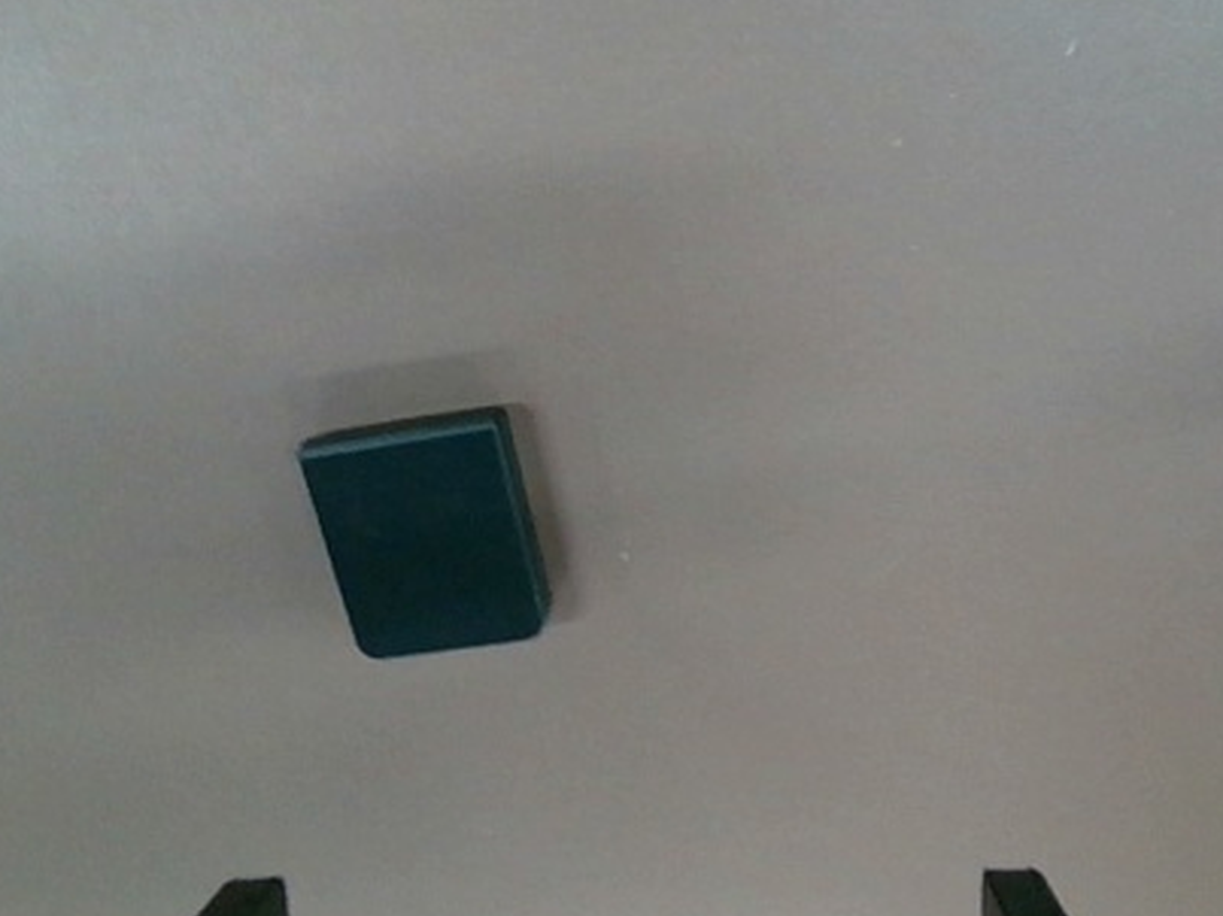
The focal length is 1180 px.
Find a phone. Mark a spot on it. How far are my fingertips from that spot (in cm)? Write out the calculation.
Where the fingertips would meet: at (636, 896), depth: about 16.4 cm
Phone: at (426, 529), depth: about 40.4 cm
Forward = object depth - fingertip depth = 40.4 - 16.4 = 24.0 cm
Right of the fingertips: about -8.8 cm
Down from the fingertips: about -3.9 cm
Total distance = sqrt(forward^2 + right^2 + down^2) = sqrt(24.0^2 + (-8.8)^2 + (-3.9)^2) = 25.9 cm
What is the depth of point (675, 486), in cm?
41.1
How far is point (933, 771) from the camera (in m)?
0.442
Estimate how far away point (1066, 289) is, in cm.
37.8
